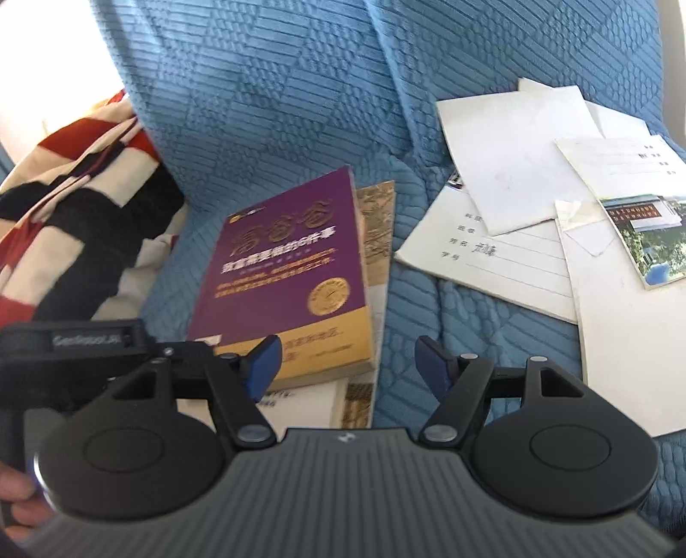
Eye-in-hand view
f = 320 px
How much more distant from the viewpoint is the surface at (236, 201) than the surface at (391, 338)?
217 mm behind.
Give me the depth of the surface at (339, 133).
Depth: 360 mm.
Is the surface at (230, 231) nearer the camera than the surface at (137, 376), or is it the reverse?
Closer: the surface at (137, 376)
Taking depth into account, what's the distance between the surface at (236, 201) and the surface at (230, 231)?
Looks like 128 mm.
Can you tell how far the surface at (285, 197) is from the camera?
Depth: 319 mm.
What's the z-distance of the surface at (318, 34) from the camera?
Approximately 266 mm.
